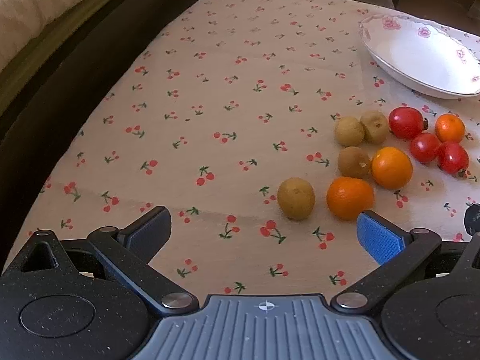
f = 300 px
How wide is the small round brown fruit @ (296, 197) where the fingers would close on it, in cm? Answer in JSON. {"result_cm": 2.7}
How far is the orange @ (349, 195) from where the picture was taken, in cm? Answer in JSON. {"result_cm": 19.9}
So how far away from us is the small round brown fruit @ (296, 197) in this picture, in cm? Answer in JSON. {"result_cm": 20.0}
